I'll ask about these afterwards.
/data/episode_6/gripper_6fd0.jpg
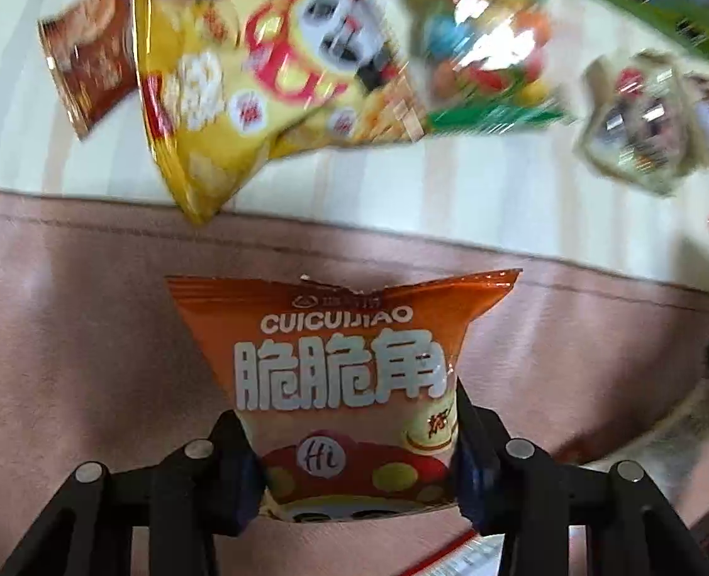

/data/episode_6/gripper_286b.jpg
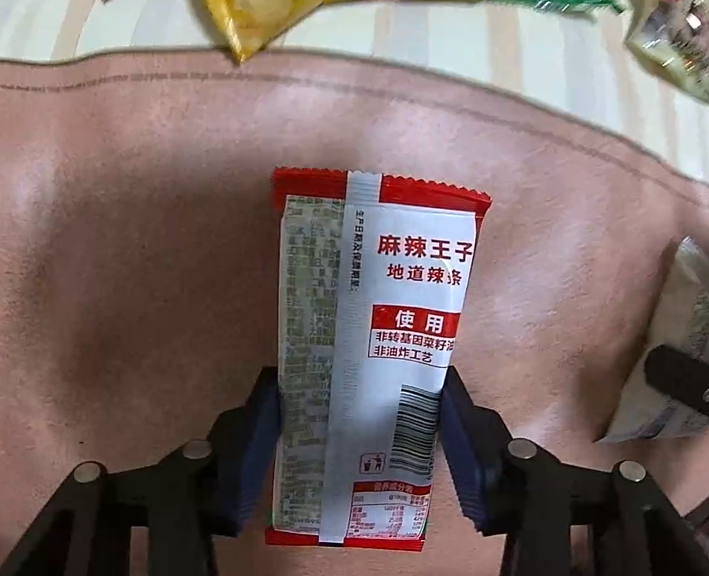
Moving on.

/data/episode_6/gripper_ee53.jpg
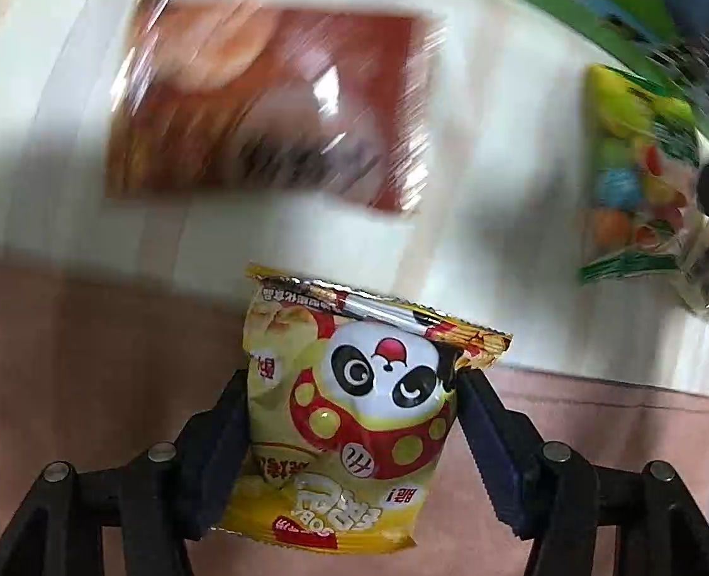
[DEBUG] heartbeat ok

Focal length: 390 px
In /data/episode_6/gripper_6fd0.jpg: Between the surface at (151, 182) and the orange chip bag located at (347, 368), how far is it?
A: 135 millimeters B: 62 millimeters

A: 135 millimeters

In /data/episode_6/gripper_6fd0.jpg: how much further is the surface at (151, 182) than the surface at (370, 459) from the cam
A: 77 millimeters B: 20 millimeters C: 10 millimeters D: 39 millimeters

A: 77 millimeters

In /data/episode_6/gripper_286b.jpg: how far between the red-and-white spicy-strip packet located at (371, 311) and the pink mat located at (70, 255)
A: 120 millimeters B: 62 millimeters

A: 120 millimeters

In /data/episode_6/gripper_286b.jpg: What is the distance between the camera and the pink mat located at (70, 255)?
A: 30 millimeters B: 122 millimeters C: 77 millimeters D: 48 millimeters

B: 122 millimeters

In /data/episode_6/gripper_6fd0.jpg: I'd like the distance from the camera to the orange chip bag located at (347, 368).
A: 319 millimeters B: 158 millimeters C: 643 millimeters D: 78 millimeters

D: 78 millimeters

